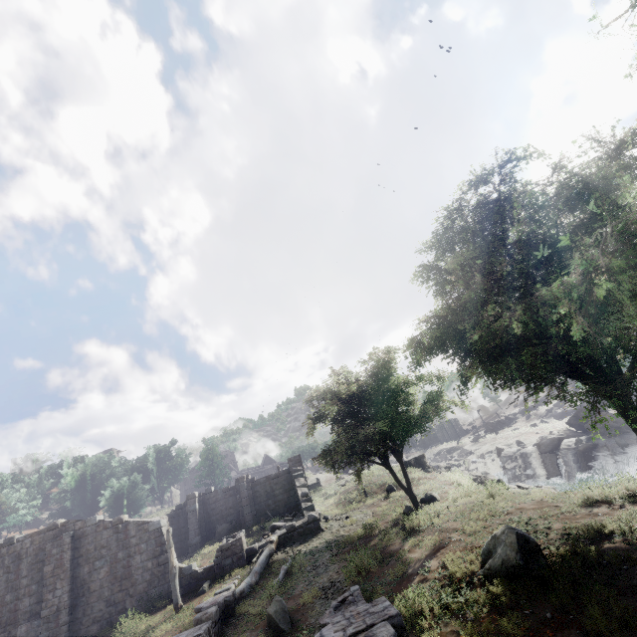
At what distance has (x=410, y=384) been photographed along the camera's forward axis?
61.6 feet

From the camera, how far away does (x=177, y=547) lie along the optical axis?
26.4 metres

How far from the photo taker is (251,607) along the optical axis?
13.1 metres

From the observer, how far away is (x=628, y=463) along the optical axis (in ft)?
107

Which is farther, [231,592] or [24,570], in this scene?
[24,570]

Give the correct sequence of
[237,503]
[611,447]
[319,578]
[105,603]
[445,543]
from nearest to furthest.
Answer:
[445,543] < [319,578] < [105,603] < [237,503] < [611,447]

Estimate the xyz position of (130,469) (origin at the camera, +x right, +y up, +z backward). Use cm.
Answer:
(-3372, -2710, -5725)

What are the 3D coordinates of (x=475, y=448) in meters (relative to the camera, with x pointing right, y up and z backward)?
(32.08, -26.58, -65.19)

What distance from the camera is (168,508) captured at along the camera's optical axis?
37812 millimetres

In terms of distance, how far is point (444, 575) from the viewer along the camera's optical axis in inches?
405

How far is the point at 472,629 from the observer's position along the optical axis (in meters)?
7.54

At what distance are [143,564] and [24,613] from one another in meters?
6.08

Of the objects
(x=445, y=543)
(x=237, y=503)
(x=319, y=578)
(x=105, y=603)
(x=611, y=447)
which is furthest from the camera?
(x=611, y=447)

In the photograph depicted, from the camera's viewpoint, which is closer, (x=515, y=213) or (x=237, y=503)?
(x=515, y=213)

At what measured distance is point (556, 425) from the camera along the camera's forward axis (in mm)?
55250

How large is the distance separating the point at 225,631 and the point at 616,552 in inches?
526

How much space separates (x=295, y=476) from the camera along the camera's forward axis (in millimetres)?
25234

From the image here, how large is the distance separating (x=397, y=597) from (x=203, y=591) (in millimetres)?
12472

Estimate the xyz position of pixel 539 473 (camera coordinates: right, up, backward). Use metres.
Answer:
(29.40, -20.55, -42.28)

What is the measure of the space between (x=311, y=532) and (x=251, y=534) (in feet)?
21.1

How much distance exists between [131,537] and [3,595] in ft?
21.8

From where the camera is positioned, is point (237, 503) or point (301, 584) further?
point (237, 503)

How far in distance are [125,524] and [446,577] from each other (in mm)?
18810
